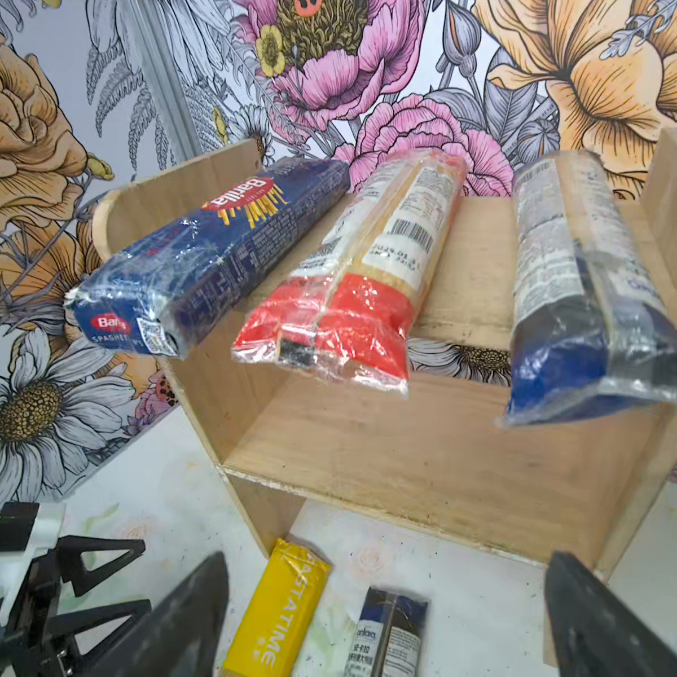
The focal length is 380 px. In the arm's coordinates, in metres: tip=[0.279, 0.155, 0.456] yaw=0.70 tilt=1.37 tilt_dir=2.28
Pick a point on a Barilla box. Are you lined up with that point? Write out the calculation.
Barilla box: at (152, 302)
Spot straight below the gripper: below the picture
Offset right in the picture ≈ -0.114 m
Offset up in the picture ≈ 0.124 m
Picture right, in the arm's axes = (cos(yaw), sin(yaw)) = (cos(0.70), sin(0.70)) = (0.765, 0.644)
Picture up, in the arm's axes = (-sin(yaw), cos(yaw)) = (-0.644, 0.765)
Move = offset right × picture right + offset up × picture up = -0.114 × (0.765, 0.644) + 0.124 × (-0.644, 0.765) = (-0.167, 0.021) m
Goal = tip + move = (0.279, 0.155) + (-0.167, 0.021) = (0.112, 0.176) m
Distance to move = √((-0.167)² + 0.021²) = 0.168 m
Lined up (within 0.02 m)? 0.168 ≥ 0.02, so no
